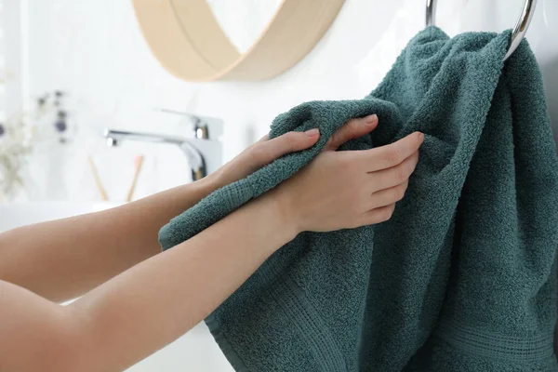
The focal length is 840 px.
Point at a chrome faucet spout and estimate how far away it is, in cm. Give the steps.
Pixel: (163, 139)
Endpoints: (105, 129), (205, 161)
Size in pixels = sqrt((205 - 105)^2 + (161 - 129)^2) = 105 px
Real size: about 14.6 cm
Depth = focal length * real size / size in pixels = 840 * 14.6 / 105 = 116.8 cm
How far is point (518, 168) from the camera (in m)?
0.754
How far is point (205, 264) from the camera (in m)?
0.703
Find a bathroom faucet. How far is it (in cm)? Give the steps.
Pixel: (189, 146)
Endpoints: (104, 131), (220, 153)
Size in pixels = sqrt((220 - 104)^2 + (153 - 131)^2) = 118 px
Real size: about 16.5 cm
Depth = focal length * real size / size in pixels = 840 * 16.5 / 118 = 117.5 cm
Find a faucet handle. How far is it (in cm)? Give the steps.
Pixel: (200, 124)
Endpoints: (156, 108), (221, 133)
Size in pixels = sqrt((221 - 156)^2 + (133 - 108)^2) = 70 px
Real size: about 9.6 cm
Depth = focal length * real size / size in pixels = 840 * 9.6 / 70 = 115.2 cm
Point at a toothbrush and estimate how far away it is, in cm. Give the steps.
Pixel: (136, 176)
Endpoints: (128, 202), (140, 155)
Size in pixels = sqrt((140 - 128)^2 + (202 - 155)^2) = 49 px
Real size: about 7.9 cm
Depth = focal length * real size / size in pixels = 840 * 7.9 / 49 = 135.4 cm
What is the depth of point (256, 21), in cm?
109.8
